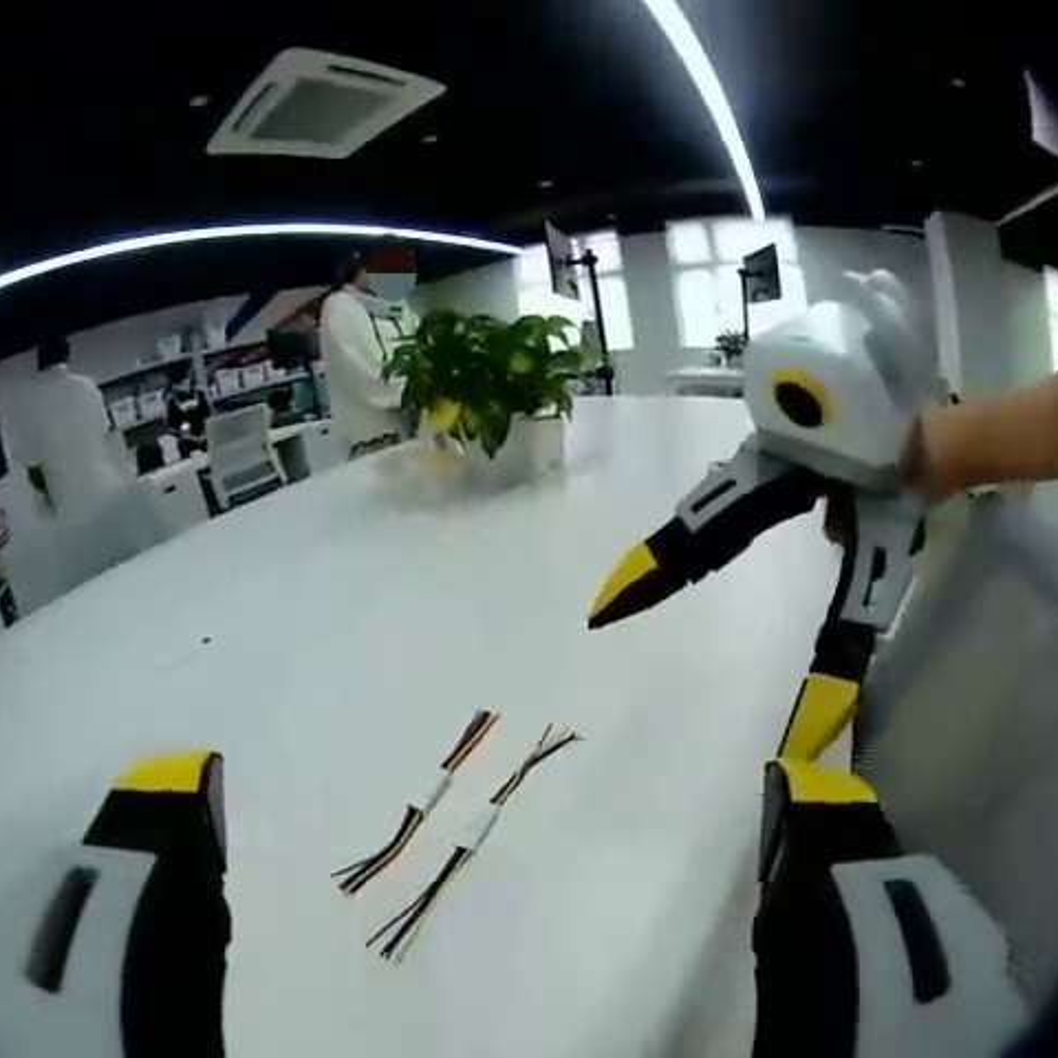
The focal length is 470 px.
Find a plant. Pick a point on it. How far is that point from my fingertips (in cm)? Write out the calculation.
Where the fingertips would meet: at (493, 726), depth ≈ 12.4 cm
Plant: at (474, 373), depth ≈ 72.6 cm
Forward = object depth - fingertip depth = 72.6 - 12.4 = 60.2 cm
Right of the fingertips ≈ -4.3 cm
Down from the fingertips ≈ -33.4 cm
Straight-line distance = √(forward² + right² + down²) = √(60.2² + (-4.3)² + (-33.4)²) = 69.0 cm
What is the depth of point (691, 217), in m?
4.357
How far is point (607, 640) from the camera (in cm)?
38.3
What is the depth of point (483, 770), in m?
0.272
